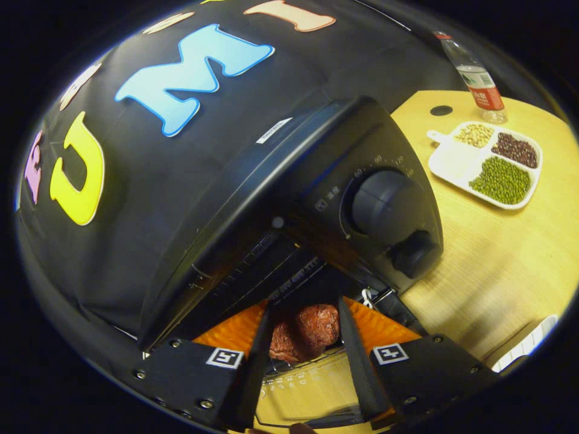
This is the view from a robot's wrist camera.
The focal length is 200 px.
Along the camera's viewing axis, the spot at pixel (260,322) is 10 centimeters out.
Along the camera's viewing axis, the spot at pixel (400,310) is 13 centimeters out.
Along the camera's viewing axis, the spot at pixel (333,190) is 7 centimeters out.
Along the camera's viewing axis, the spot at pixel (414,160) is 8 centimeters out.
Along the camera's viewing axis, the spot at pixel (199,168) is 34 centimeters out.
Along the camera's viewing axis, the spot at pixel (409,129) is 30 centimeters out.
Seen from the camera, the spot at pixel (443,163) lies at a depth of 20 centimeters.
